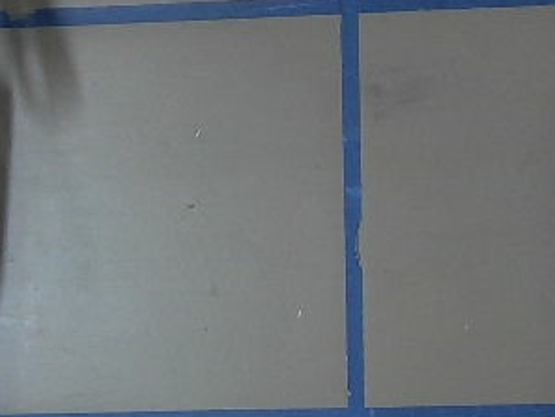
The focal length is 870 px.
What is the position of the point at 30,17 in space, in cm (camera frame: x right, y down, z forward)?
(-13.7, -10.6, 48.2)

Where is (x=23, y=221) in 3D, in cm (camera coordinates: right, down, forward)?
(-14.7, 0.8, 50.3)

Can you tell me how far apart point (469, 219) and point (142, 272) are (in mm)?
190

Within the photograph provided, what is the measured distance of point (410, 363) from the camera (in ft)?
1.664

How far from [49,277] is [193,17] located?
0.172 meters

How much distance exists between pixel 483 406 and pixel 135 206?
0.768ft

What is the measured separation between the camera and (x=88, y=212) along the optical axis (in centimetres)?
50.0

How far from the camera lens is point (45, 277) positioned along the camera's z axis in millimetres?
508

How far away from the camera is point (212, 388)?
20.32 inches

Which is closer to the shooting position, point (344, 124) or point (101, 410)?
point (344, 124)

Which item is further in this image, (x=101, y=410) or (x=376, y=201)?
(x=101, y=410)

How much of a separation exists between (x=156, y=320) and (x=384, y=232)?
0.468ft

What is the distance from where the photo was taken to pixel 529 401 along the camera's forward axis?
0.508m

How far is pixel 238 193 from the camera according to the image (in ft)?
1.619

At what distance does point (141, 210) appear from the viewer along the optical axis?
0.498 meters

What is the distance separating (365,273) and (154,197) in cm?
12.9

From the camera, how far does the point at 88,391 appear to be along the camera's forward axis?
520 mm

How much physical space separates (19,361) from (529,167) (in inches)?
12.50

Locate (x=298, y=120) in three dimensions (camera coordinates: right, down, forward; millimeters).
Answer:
(11, -49, 484)

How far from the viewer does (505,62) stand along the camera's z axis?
1.546 feet
